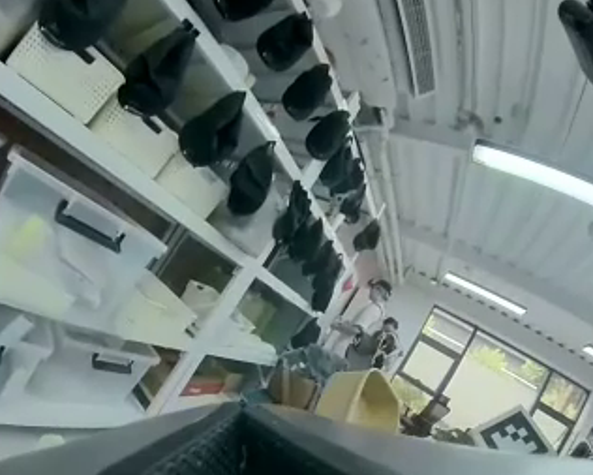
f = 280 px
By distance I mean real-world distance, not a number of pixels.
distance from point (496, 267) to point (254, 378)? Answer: Approximately 3.46 meters.
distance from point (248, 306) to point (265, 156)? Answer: Approximately 1.07 meters.
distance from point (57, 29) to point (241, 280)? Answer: Approximately 1.01 meters.
